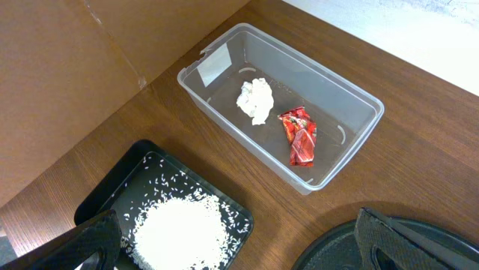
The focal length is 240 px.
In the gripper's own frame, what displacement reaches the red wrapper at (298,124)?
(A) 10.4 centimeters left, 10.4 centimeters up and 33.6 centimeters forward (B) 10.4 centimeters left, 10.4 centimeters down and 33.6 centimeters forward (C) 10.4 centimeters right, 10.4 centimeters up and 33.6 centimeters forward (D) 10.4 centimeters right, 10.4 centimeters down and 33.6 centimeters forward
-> D
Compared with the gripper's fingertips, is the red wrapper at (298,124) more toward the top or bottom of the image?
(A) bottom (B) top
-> B
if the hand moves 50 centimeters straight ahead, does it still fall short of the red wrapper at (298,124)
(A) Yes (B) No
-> B
